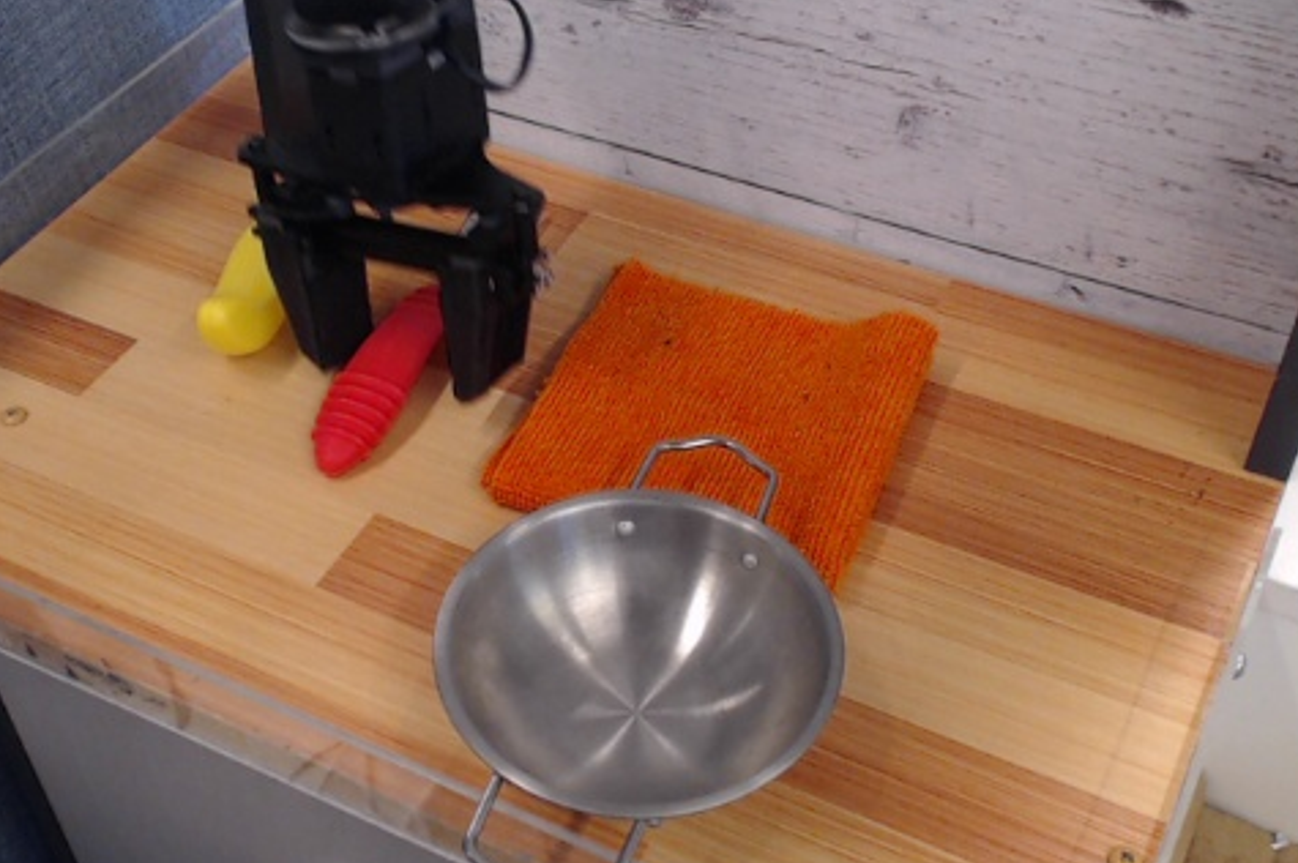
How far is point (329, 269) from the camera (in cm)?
50.5
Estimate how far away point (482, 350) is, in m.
0.470
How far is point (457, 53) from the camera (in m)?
0.463
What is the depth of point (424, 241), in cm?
47.0
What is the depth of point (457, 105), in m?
0.469
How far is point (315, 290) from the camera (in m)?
0.499
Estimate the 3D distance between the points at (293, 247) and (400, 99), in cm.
6.4
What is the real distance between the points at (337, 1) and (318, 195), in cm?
7.8
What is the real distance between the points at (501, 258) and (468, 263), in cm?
1.0
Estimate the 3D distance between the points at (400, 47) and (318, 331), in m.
0.105
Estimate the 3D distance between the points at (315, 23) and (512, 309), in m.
0.100
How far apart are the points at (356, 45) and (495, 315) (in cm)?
8.3
